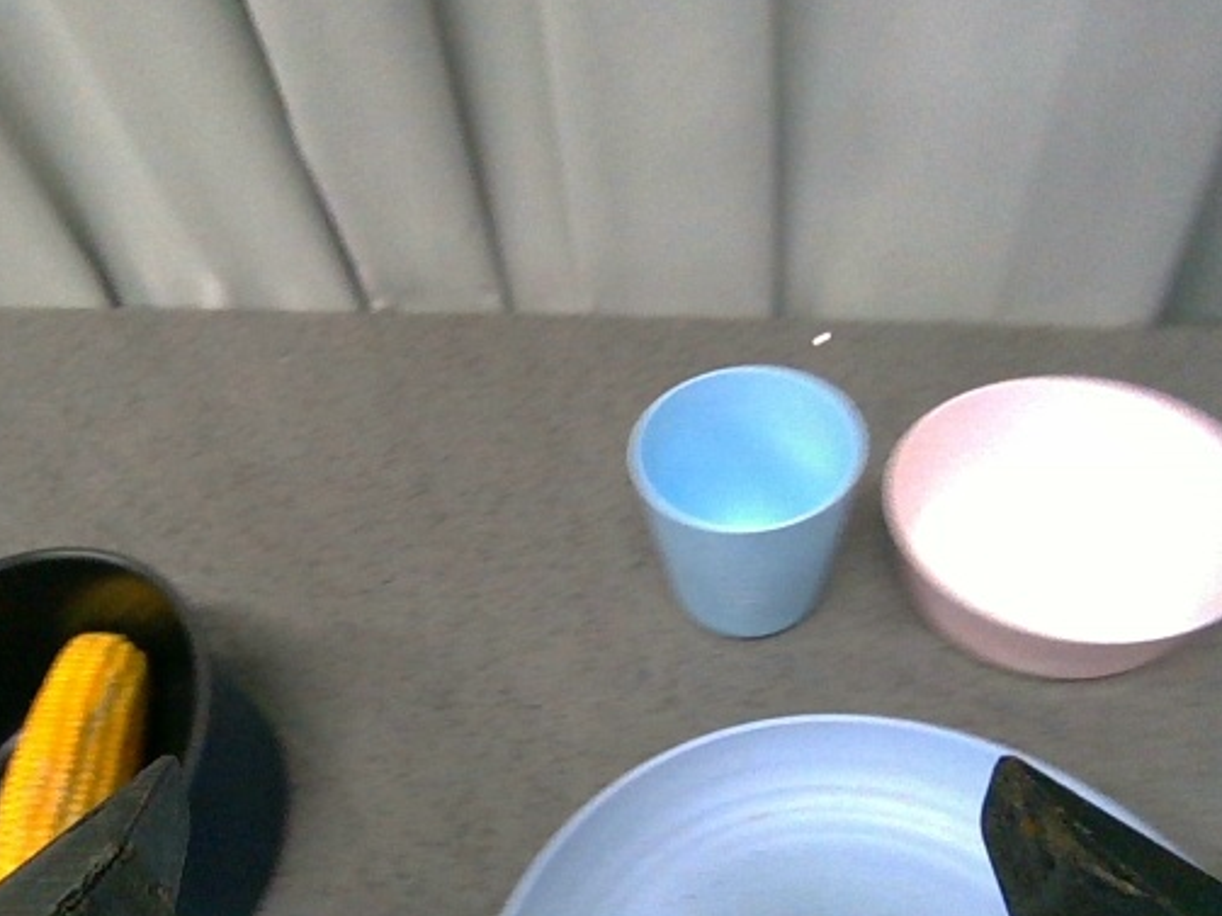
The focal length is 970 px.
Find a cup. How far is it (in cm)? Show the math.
Pixel: (744, 455)
Edge pixels: (693, 617), (774, 367)
Apparent size = √((774 − 693)² + (617 − 367)²) = 263 px
Physical size ≈ 9.8 cm
Depth = focal length × physical size ÷ apparent size = 970 × 9.8 ÷ 263 = 36.1 cm
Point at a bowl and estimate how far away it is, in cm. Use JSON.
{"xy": [1075, 516], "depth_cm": 37.4}
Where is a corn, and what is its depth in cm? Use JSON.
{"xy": [81, 742], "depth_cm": 37.0}
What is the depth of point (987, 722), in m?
0.339
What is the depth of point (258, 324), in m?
0.588
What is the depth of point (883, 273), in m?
0.457
